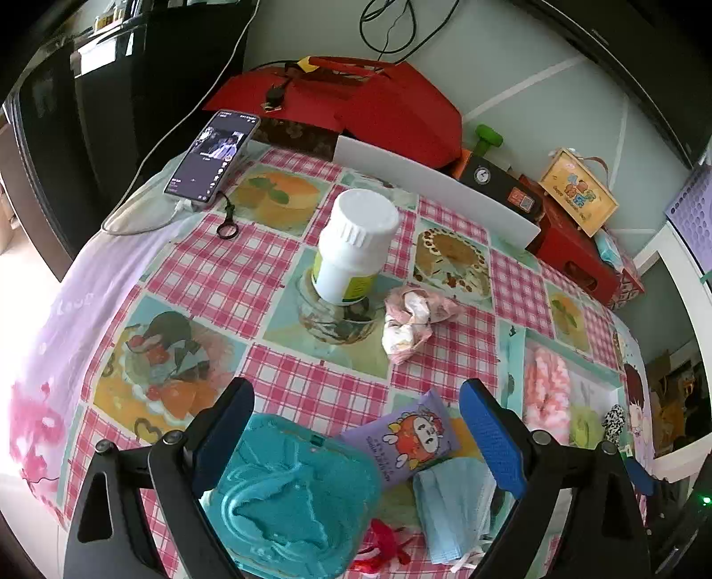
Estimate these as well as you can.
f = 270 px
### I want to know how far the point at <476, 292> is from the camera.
0.317 m.

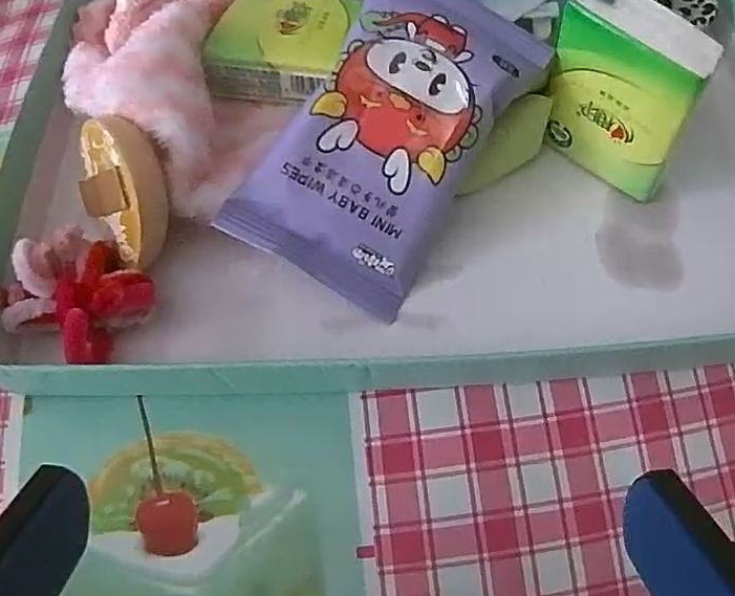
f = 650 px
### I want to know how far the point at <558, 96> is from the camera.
0.197 m.

